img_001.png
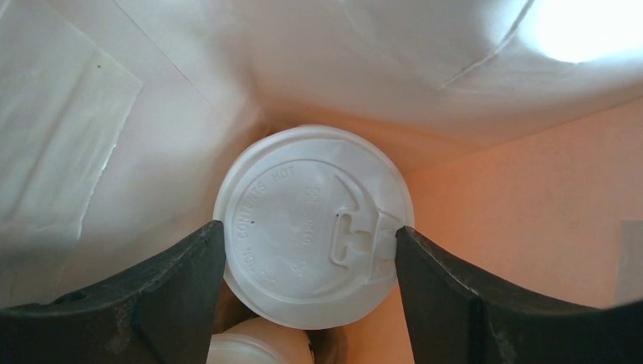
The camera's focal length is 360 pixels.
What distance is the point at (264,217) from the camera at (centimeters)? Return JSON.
{"value_cm": 15}

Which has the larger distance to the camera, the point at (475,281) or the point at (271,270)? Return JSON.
{"value": "point at (271,270)"}

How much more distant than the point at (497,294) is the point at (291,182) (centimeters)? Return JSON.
{"value_cm": 7}

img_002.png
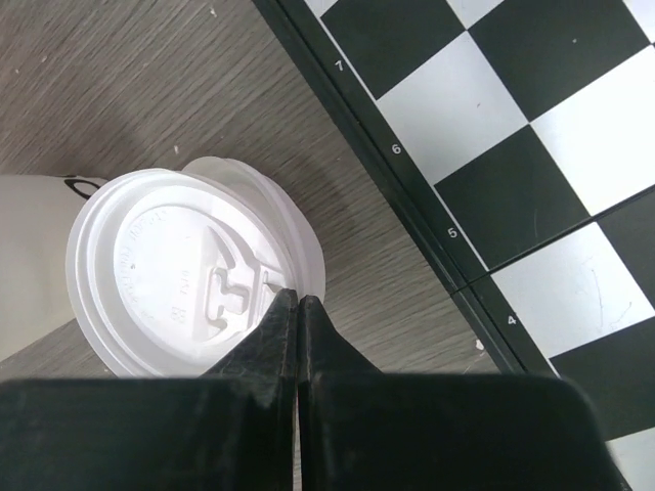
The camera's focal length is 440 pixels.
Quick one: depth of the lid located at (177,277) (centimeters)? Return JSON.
{"value_cm": 16}

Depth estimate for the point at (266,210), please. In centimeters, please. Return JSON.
{"value_cm": 16}

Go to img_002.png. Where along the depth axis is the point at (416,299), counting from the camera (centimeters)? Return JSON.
{"value_cm": 19}

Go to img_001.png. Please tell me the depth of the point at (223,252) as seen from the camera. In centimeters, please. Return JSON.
{"value_cm": 14}

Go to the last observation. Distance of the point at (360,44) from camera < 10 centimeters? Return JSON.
{"value": false}

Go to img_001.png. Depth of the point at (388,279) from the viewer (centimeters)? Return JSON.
{"value_cm": 15}

